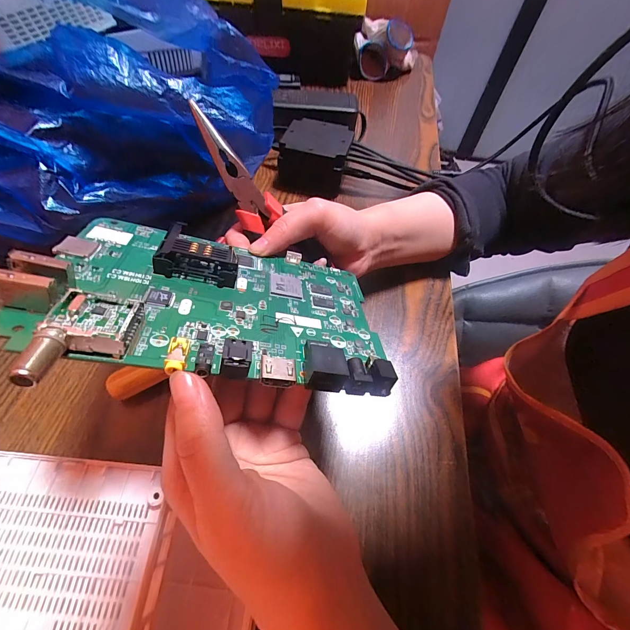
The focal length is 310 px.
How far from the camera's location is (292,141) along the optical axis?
0.341 metres

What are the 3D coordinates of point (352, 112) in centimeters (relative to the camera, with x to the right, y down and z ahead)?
(4.8, -25.8, 39.5)

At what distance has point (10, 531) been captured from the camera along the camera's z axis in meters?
0.154

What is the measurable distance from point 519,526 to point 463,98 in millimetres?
1555

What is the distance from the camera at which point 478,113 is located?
55.46 inches

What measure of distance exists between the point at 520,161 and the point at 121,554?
0.422 m

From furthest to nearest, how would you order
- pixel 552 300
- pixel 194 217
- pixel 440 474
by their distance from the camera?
pixel 552 300
pixel 194 217
pixel 440 474

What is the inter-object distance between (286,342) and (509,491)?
0.323 metres

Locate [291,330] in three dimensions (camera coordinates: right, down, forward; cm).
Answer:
(-1.2, 0.8, 15.8)

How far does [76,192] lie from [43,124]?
0.147 feet

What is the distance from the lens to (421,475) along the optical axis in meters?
0.210

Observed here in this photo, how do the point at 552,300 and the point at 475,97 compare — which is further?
the point at 475,97

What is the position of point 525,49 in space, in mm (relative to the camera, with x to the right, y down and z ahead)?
(833, -1051, 1244)

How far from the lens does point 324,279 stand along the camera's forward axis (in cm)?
20.7

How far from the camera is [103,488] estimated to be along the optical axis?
0.542 ft

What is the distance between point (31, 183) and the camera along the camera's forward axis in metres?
0.211

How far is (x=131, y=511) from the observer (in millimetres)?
162

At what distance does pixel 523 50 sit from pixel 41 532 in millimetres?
1867

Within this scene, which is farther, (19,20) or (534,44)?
(534,44)

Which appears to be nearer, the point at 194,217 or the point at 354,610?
the point at 354,610

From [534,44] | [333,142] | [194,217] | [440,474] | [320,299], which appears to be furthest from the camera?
[534,44]

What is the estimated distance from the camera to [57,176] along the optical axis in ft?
0.710

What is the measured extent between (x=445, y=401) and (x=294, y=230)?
0.564ft
